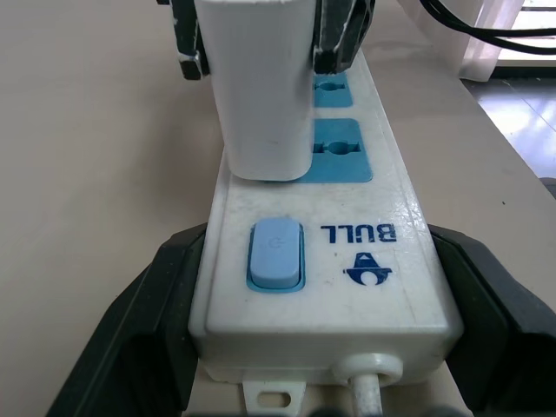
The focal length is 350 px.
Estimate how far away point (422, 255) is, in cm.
8.1
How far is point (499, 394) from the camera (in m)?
0.065
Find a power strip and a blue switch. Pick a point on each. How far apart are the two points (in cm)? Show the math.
Power strip: at (371, 312), depth: about 7.2 cm
Blue switch: at (274, 269), depth: about 7.6 cm
Offset in the image plane: about 2.2 cm
Depth offset = 7.6 - 7.2 = 0.4 cm
Total distance = sqrt(offset in the image plane^2 + depth offset^2) = sqrt(2.2^2 + 0.4^2) = 2.2 cm
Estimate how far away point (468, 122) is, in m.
0.178
